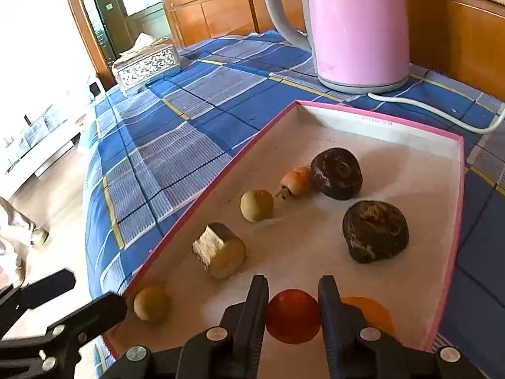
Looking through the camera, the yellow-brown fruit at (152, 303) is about 15.5 cm away.
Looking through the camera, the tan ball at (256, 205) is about 19.6 cm away.
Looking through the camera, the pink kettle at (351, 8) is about 24.4 cm away.
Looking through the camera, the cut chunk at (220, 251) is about 16.6 cm away.
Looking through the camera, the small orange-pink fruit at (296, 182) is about 21.0 cm away.
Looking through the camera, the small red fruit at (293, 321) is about 10.3 cm away.
